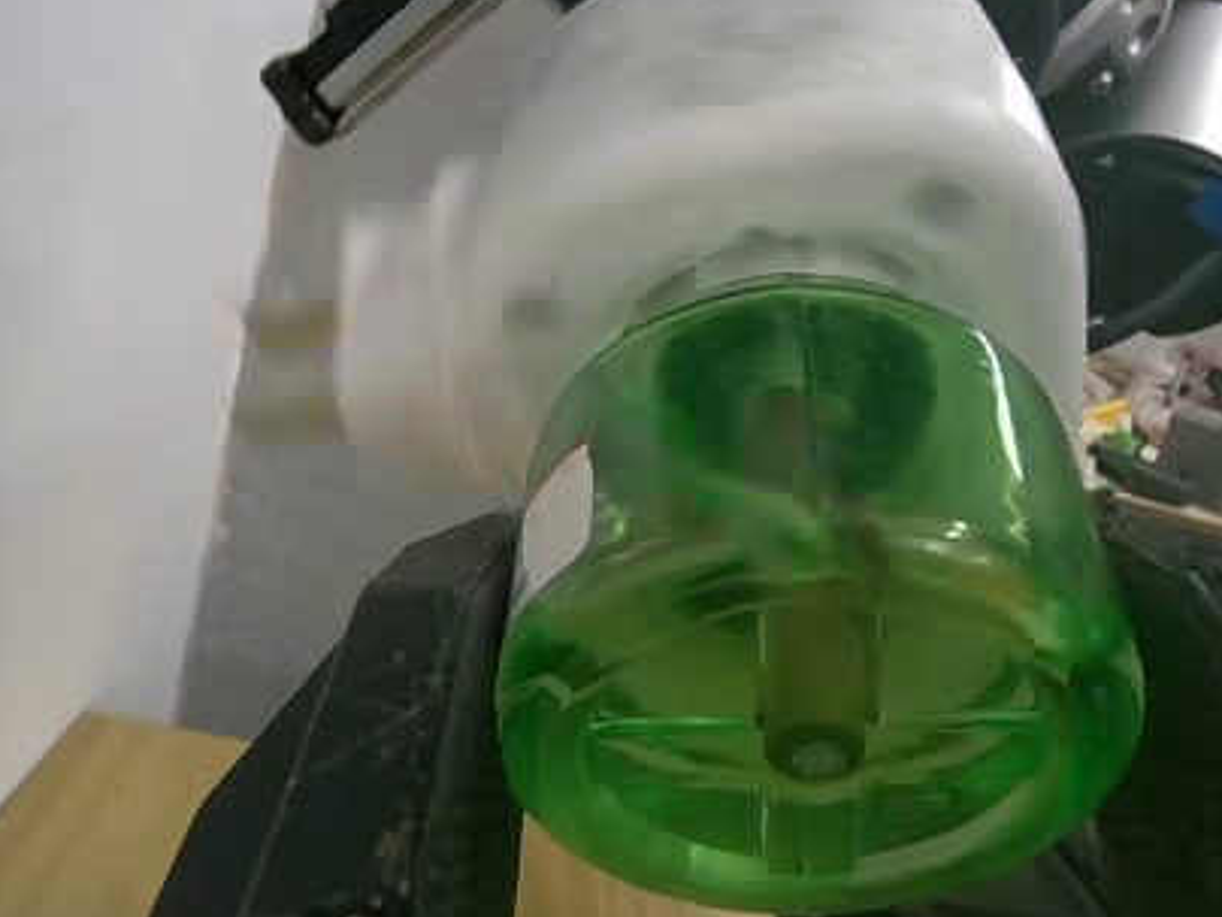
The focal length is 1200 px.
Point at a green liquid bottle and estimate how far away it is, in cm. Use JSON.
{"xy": [821, 670], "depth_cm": 7.3}
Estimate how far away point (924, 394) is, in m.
0.078
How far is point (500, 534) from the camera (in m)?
0.086
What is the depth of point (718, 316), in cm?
8.3
